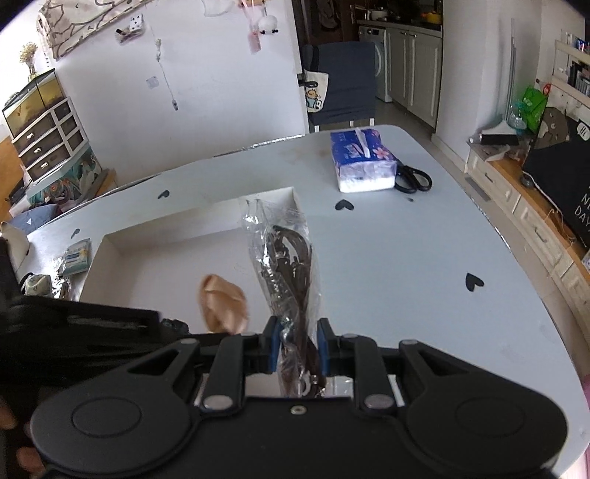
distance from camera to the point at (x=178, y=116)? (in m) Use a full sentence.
The point at (x=178, y=116) is at a depth of 1.112 m.
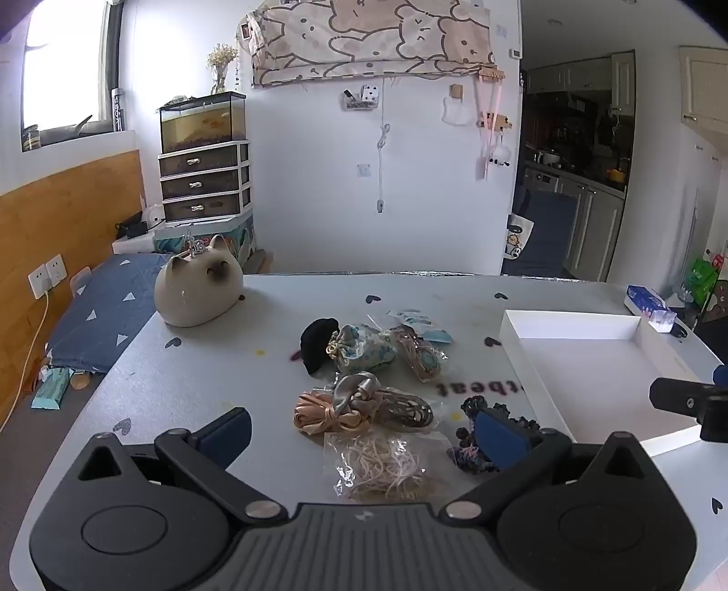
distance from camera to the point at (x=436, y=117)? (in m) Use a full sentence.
The point at (x=436, y=117) is at a depth of 1.142 m.
